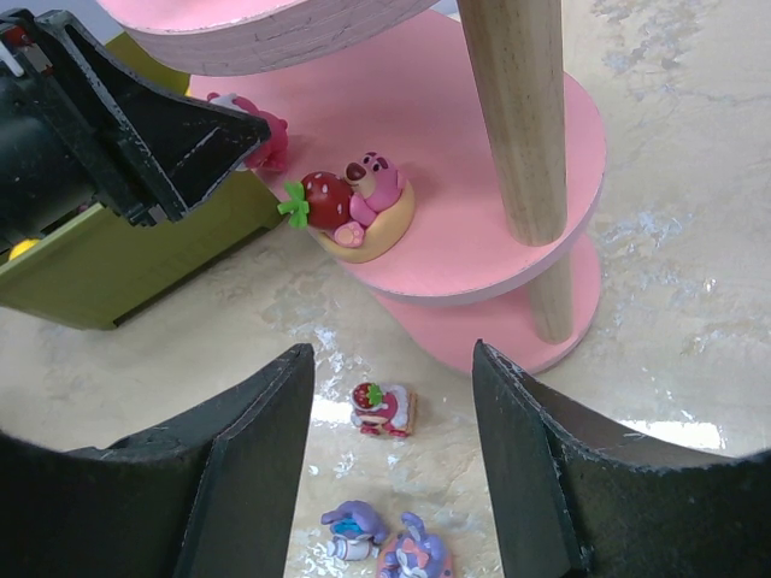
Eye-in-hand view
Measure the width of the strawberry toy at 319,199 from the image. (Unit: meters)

0.030m.

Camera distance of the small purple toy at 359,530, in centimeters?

35.1cm.

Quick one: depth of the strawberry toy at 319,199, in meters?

0.237m.

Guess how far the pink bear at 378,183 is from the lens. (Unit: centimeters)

25.2cm.

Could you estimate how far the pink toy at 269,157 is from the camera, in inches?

12.5in.

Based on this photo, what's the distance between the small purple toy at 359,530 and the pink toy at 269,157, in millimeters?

276mm.

